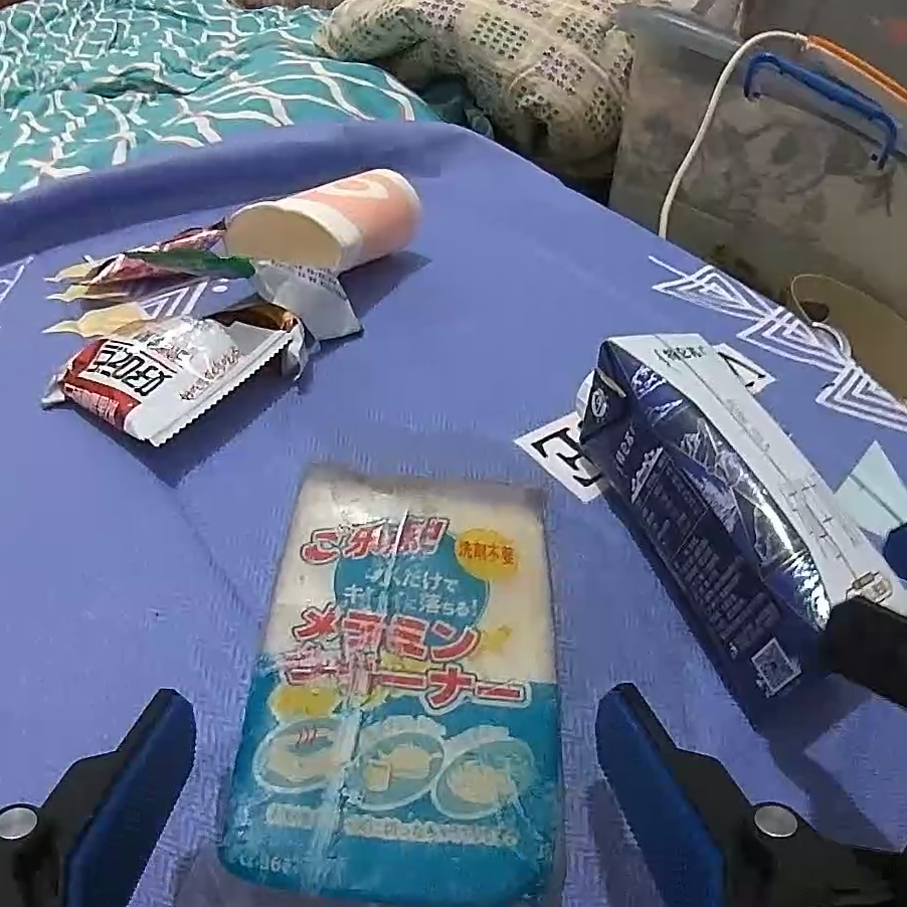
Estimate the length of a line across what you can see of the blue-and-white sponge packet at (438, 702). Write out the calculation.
Actual size ~ 6.1 cm
Edge pixels: (250, 687), (559, 713)
Apparent size = sqrt((559 - 250)**2 + (713 - 687)**2) = 310 px
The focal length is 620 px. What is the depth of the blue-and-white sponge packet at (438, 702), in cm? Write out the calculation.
Depth = focal length * actual size / apparent size = 620 * 6.1 / 310 = 12.2 cm
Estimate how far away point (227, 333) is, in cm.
21.6
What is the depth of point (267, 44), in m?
0.76
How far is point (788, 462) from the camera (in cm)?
15.2
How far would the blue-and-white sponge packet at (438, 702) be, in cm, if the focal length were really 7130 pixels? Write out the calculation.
Depth = focal length * actual size / apparent size = 7130 * 6.1 / 310 = 140.3 cm
